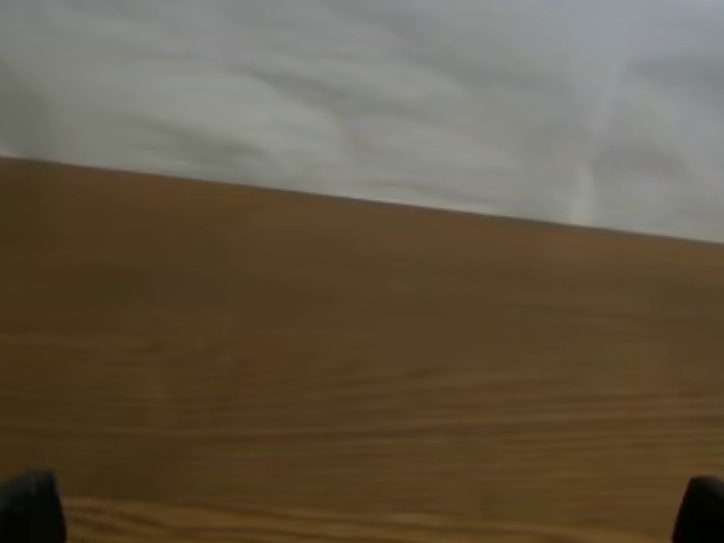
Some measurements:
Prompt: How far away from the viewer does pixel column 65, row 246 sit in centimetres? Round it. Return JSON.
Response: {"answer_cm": 48}

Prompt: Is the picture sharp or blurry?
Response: Blurry and rather dim

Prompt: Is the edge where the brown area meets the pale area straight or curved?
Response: Mostly straight, slightly slanted

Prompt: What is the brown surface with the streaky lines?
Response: It looks like a wooden surface, such as a tabletop or board.

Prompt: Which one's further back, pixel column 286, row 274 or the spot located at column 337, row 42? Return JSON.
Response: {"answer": "spot located at column 337, row 42"}

